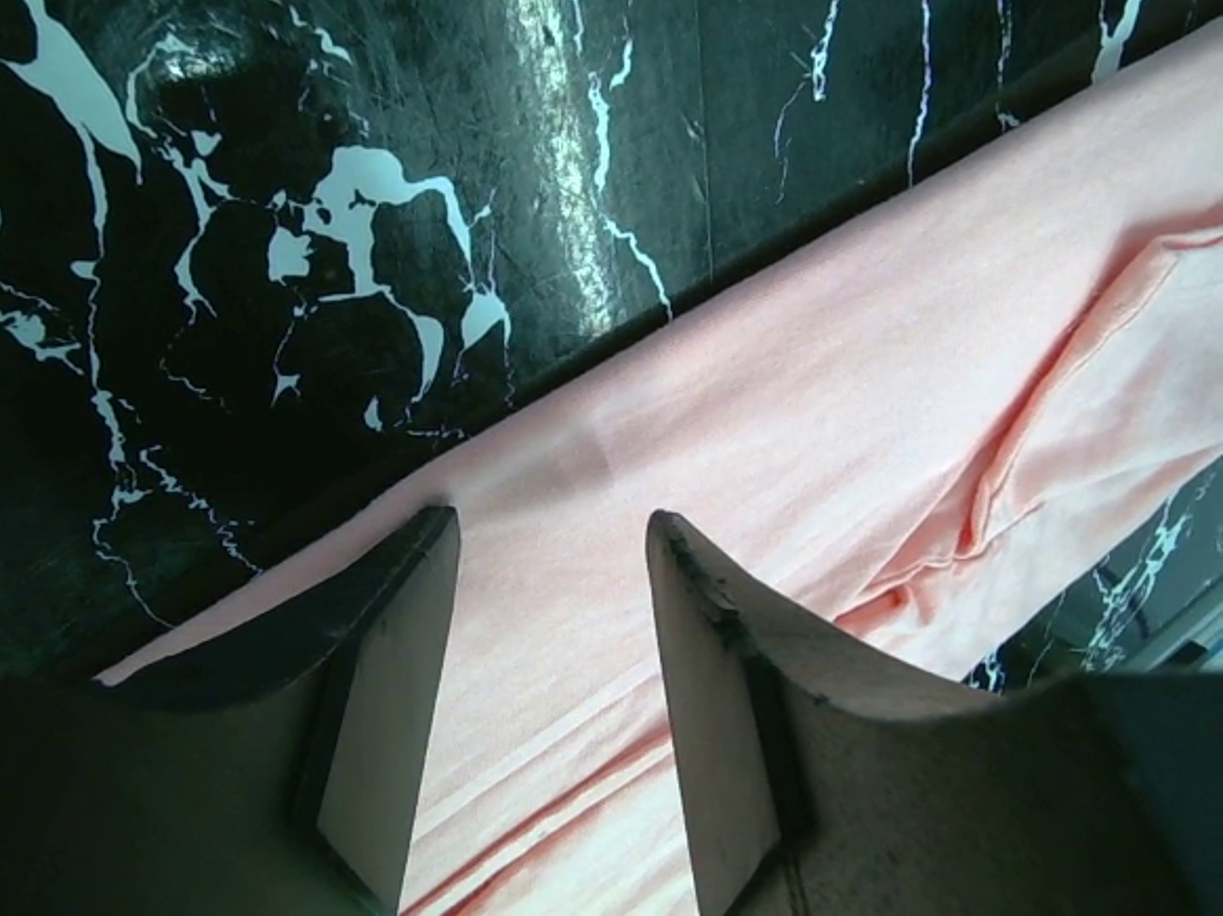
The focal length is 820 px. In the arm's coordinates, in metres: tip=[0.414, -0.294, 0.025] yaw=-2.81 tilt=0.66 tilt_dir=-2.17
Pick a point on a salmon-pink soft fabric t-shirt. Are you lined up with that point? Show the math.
Salmon-pink soft fabric t-shirt: at (921, 421)
Going straight down, the gripper lands at: (518, 501)
Offset right in the image ~ 0.113 m
Offset up in the image ~ -0.010 m (measured parallel to the ground, though from here the point appears above the landing spot)
Image right, in the arm's axes = (cos(yaw), sin(yaw)) = (cos(-2.81), sin(-2.81)) = (-0.946, -0.326)
Image up, in the arm's axes = (-sin(yaw), cos(yaw)) = (0.326, -0.946)
Move = offset right * image right + offset up * image up = 0.113 * (-0.946, -0.326) + (-0.010) * (0.326, -0.946) = (-0.110, -0.027) m
Goal = tip + move = (0.414, -0.294) + (-0.110, -0.027) = (0.304, -0.321) m
Distance to move = sqrt((-0.110)**2 + (-0.027)**2) = 0.113 m
Lined up (within 0.02 m)? 0.113 >= 0.02, so no
